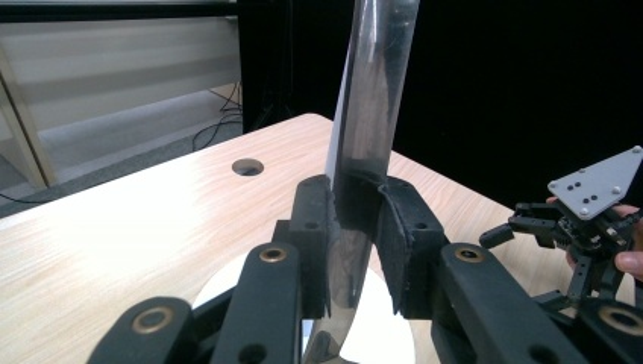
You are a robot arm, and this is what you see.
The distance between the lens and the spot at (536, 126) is 86.8 centimeters.
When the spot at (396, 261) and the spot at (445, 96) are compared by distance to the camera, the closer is the spot at (396, 261).
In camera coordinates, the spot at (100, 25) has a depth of 124.8 centimeters.
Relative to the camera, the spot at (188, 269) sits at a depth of 35.0 centimeters.
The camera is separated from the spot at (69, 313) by 29.3 centimeters.
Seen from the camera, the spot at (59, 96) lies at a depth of 123.9 centimeters.
